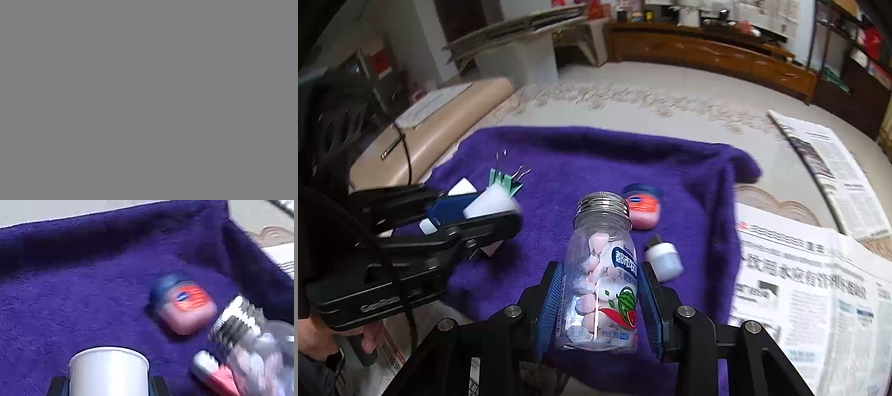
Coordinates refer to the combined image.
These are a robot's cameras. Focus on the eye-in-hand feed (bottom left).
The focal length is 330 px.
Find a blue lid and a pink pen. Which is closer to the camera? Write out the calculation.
Blue lid: at (166, 285), depth ≈ 20.1 cm
Pink pen: at (220, 378), depth ≈ 17.0 cm
Compare the depths: 17.0 < 20.1
Closer to the camera: pink pen
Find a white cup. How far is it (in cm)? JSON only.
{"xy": [108, 395], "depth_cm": 9.8}
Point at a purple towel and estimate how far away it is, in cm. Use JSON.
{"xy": [27, 296], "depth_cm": 20.6}
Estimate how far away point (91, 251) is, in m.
0.227
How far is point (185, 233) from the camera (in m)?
0.250
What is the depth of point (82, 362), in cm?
10.6
